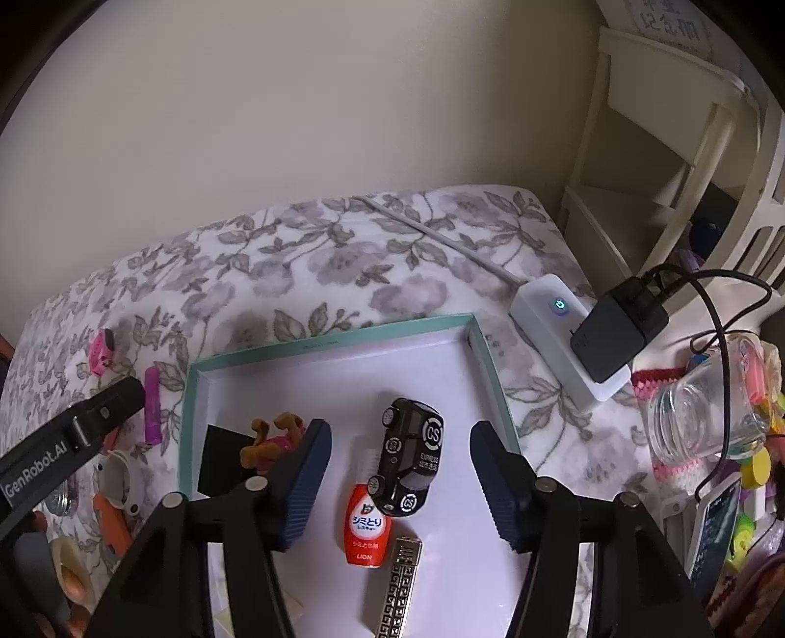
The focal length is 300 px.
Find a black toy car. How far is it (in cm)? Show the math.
Position in the image: (415, 426)
Edges: (381, 453), (438, 465)
Size in pixels = √((438 - 381)² + (465 - 453)²) = 58 px
True size ≈ 3.4 cm
Depth = focal length × true size / size in pixels = 300 × 3.4 / 58 = 17.6 cm
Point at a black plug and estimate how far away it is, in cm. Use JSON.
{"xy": [628, 315], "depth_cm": 13.6}
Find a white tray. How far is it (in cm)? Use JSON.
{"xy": [342, 380], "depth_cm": 22.5}
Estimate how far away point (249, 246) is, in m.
0.318
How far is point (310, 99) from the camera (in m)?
0.256
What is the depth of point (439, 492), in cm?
18.1
